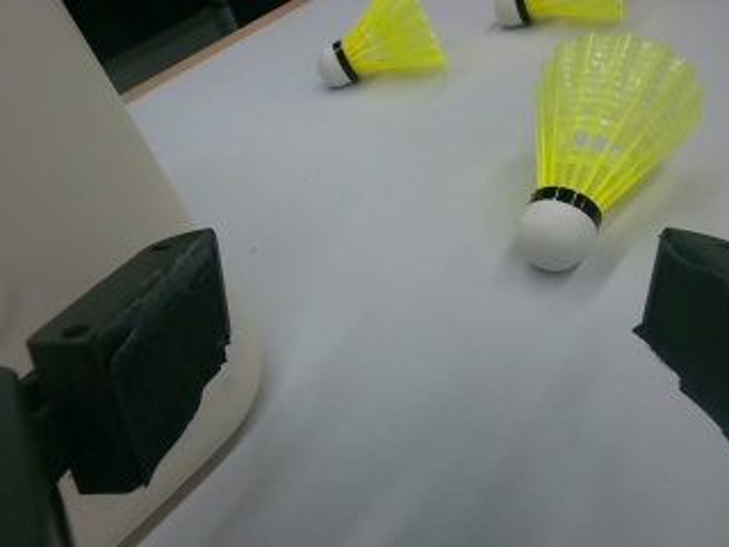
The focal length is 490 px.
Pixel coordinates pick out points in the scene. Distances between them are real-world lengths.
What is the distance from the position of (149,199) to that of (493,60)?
26.8 centimetres

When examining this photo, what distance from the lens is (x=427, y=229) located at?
0.21 meters

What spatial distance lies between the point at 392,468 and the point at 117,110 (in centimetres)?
11.9

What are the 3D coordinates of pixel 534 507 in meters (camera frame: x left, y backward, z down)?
(-0.044, -0.124, 0.060)

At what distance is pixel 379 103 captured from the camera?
1.034 ft

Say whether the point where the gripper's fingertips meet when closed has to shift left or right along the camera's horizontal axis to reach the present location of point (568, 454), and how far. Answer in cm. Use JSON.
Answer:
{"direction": "right", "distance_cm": 3.7}

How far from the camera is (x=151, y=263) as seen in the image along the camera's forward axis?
85mm

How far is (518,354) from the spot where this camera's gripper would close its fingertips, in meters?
0.06

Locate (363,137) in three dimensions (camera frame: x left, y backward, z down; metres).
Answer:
(0.000, -0.287, -0.079)

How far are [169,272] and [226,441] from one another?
0.10 metres

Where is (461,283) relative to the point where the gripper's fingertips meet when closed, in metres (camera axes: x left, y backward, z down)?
(-0.018, -0.075, -0.003)

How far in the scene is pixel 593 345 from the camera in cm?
15.3

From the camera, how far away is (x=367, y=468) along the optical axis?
0.14 meters

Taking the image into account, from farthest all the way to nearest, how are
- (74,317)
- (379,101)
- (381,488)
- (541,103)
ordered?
1. (379,101)
2. (541,103)
3. (381,488)
4. (74,317)

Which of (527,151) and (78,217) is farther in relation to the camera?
(527,151)

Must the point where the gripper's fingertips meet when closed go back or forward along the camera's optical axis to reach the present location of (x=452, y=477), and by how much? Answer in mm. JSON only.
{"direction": "forward", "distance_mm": 24}

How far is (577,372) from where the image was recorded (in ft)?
0.49

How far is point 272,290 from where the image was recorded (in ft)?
0.69

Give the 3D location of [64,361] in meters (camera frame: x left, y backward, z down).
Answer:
(0.038, -0.065, 0.011)

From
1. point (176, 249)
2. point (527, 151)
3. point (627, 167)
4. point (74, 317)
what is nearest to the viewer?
point (74, 317)

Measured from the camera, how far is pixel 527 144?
0.24 m

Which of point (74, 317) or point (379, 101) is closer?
point (74, 317)

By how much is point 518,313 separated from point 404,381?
0.05 m

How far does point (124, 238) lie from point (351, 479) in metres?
0.09

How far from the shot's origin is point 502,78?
0.30m

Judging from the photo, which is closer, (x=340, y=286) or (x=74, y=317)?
(x=74, y=317)

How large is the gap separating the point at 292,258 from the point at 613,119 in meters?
0.14
